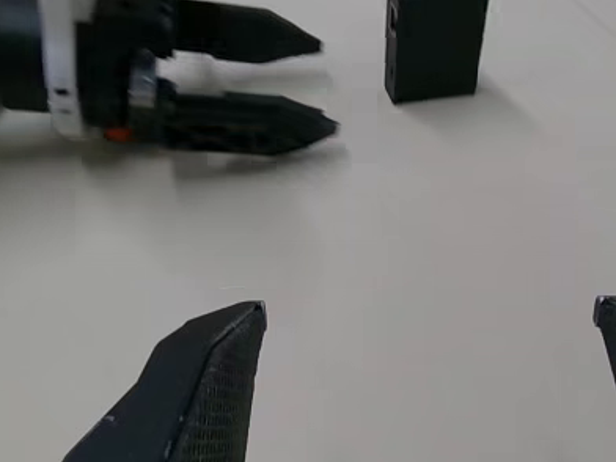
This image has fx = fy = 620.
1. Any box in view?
yep
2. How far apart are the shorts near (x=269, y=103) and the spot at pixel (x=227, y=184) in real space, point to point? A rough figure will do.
not in the image
